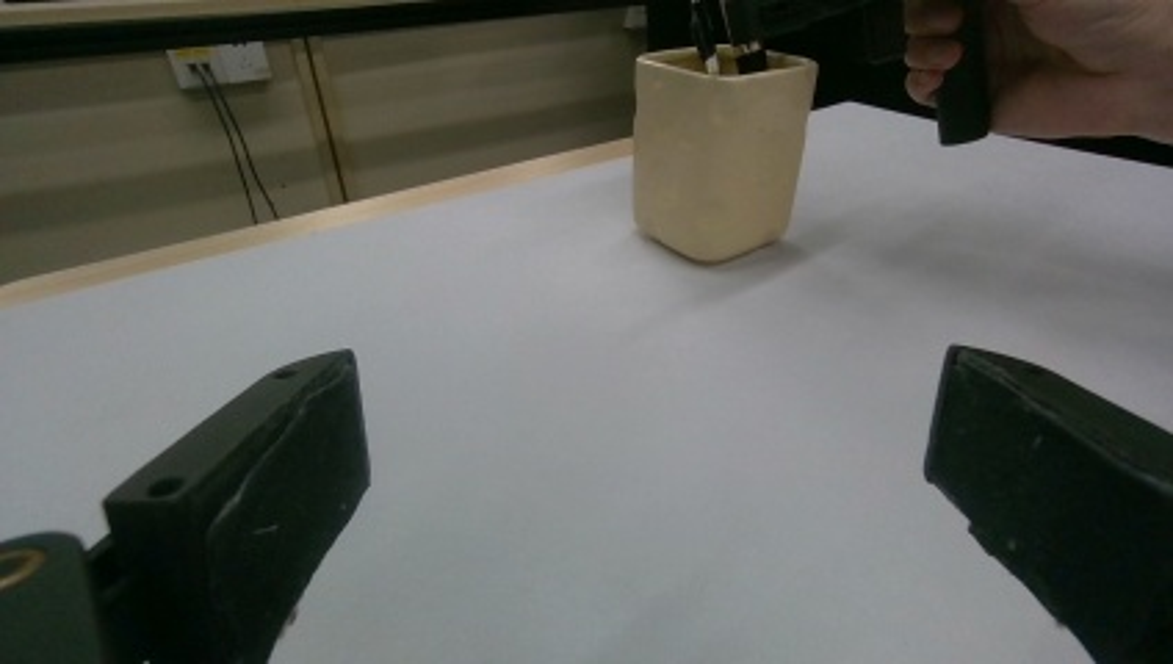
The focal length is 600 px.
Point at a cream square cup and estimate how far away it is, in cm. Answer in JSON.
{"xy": [720, 153], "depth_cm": 31.9}
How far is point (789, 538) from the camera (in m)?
0.203
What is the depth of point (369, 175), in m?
1.507
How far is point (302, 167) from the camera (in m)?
1.384
